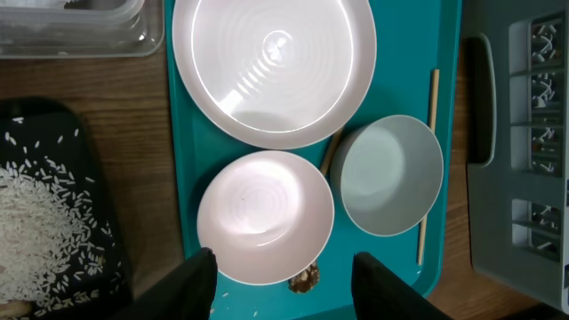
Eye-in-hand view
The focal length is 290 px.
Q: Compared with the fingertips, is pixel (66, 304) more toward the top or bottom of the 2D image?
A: bottom
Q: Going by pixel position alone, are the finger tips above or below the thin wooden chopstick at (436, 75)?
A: below
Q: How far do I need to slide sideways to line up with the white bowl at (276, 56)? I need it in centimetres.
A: 0.9 left
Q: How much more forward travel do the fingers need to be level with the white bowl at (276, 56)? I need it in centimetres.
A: 21.4
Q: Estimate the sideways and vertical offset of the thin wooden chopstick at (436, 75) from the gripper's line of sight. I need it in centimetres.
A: 17.1 right; 1.6 up
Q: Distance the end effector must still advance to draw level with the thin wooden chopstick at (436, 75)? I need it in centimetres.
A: 26.6
